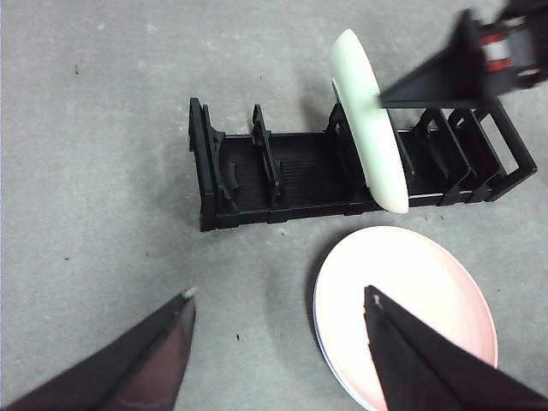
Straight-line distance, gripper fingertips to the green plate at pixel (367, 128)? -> 0.238 m
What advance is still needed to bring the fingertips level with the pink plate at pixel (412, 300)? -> 0.266 m
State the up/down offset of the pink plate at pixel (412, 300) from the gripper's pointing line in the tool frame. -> down: 0.180 m
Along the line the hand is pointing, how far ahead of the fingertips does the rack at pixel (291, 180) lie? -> 0.344 m
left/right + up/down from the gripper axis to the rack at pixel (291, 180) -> right: 0.013 m; down: 0.063 m
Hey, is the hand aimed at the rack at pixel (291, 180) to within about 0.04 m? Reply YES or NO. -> NO
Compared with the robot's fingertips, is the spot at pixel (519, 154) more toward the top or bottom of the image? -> top
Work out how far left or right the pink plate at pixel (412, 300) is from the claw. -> right: 0.146 m
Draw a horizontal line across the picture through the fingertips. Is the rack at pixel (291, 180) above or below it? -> above
